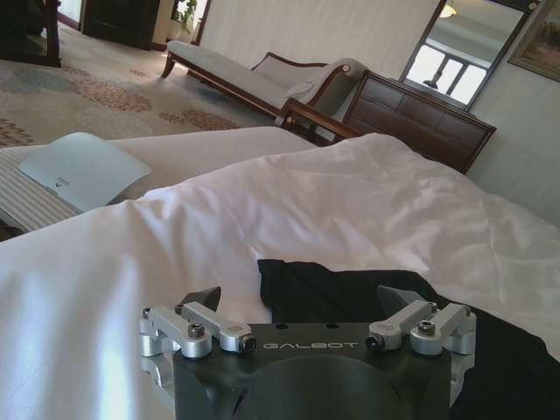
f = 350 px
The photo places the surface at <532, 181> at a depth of 10.0 feet.
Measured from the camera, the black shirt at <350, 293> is 1.3 feet away.
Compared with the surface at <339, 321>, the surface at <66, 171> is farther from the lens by 0.9 feet.
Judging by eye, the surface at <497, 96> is 9.8 feet from the camera.
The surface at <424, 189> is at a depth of 3.3 feet.
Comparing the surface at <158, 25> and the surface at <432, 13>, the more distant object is the surface at <158, 25>.
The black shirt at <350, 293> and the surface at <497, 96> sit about 11.0 feet from each other.
